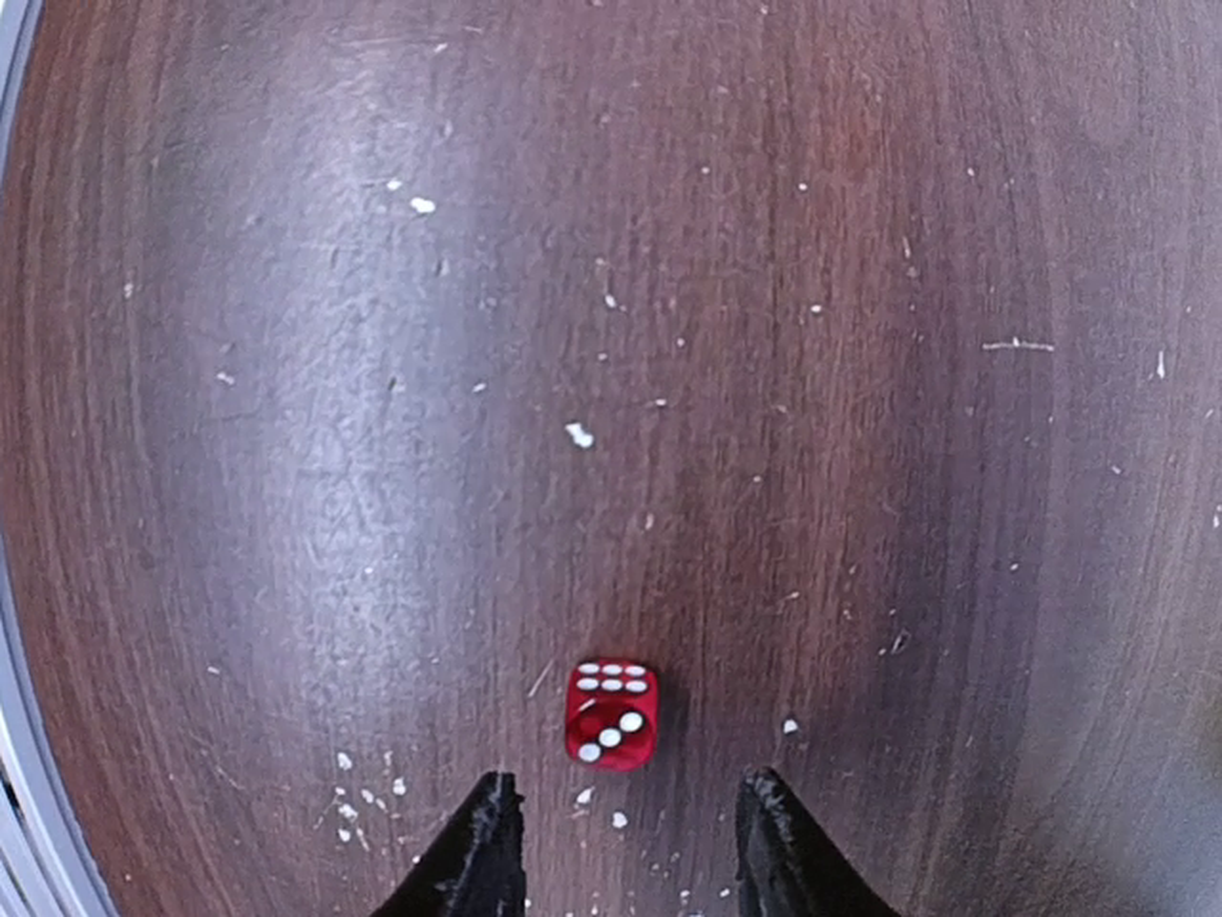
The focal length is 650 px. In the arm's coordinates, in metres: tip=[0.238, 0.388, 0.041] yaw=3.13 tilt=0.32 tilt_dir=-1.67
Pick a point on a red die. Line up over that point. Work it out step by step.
Red die: pixel (613, 692)
Spot straight below the gripper: (628, 752)
Offset right in the image ≈ -0.003 m
Offset up in the image ≈ 0.011 m
Image right, in the arm's axes = (cos(yaw), sin(yaw)) = (cos(3.13), sin(3.13)) = (-1.000, 0.012)
Image up, in the arm's axes = (-sin(yaw), cos(yaw)) = (-0.012, -1.000)
Move = offset right × image right + offset up × image up = -0.003 × (-1.000, 0.012) + 0.011 × (-0.012, -1.000) = (0.003, -0.011) m
Target = tip + move = (0.238, 0.388) + (0.003, -0.011) = (0.241, 0.377) m
Length of the move = √(0.003² + (-0.011)²) = 0.011 m
Already lined up (within 0.02 m)? 0.011 < 0.02, so yes
